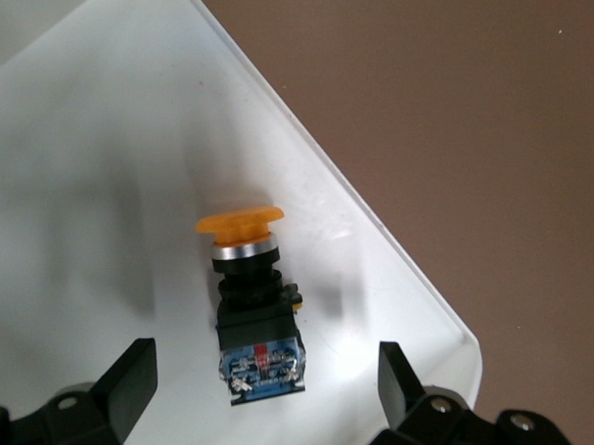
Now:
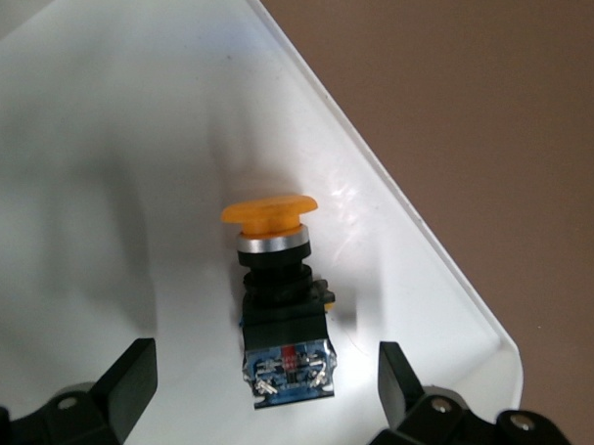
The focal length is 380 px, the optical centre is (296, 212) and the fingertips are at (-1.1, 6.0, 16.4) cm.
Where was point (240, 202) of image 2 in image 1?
[213, 214]
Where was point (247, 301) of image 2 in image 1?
[221, 305]
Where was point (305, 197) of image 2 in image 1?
[273, 207]
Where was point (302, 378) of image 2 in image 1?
[275, 375]
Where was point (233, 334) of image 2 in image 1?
[211, 336]
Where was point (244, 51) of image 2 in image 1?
[214, 77]
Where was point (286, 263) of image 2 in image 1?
[256, 268]
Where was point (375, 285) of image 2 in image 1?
[342, 287]
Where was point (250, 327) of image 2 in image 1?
[224, 329]
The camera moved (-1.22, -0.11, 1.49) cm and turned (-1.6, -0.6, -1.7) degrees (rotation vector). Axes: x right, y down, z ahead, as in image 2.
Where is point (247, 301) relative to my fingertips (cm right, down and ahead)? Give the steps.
Match in image 1: (221, 305)
Lens distortion: small
Corrected for the turn = (221, 305) rotated by (1.6, 0.6, 1.7) degrees = (223, 291)
Disparity in x = 223 - 247 = -24 px
Pixels from centre = 223 - 296 = -73 px
Depth = (focal length × move right - pixels from centre × move ahead) / disparity = (380 × (-1.22) - (-73) × 1.49) / (-24) = (-463.6 - (-108.77)) / (-24) = -354.83 / (-24) = 14.8 cm
Right of the camera = (x - centre x) × depth / focal length = (247 - 296) × 14.8 / 380 = -1.9 cm
Down from the camera = (y - centre y) × depth / focal length = (301 - 212) × 14.8 / 380 = 3.5 cm
Offset = (right, down, depth) - fingertips = (-1.9, 3.5, 14.8) - (-1.1, 6.0, 16.4) = (-0.8, -2.5, -1.6) cm
Is that point where the fingertips would close? no
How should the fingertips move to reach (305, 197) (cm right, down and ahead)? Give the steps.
Match in image 1: (273, 207)
Lens distortion: small
Corrected for the turn = (273, 207) rotated by (1.6, 0.6, 1.7) degrees = (277, 196)
Disparity in x = 277 - 305 = -28 px
Pixels from centre = 277 - 296 = -19 px
Depth = (focal length × move right - pixels from centre × move ahead) / disparity = (380 × (-1.22) - (-19) × 1.49) / (-28) = (-463.6 - (-28.31)) / (-28) = -435.29 / (-28) = 15.5 cm
Right of the camera = (x - centre x) × depth / focal length = (305 - 296) × 15.5 / 380 = 0.4 cm
Down from the camera = (y - centre y) × depth / focal length = (197 - 212) × 15.5 / 380 = -0.6 cm
Offset = (right, down, depth) - fingertips = (0.4, -0.6, 15.5) - (-1.1, 6.0, 16.4) = (1.5, -6.6, -0.9) cm
Is that point where the fingertips would close? no
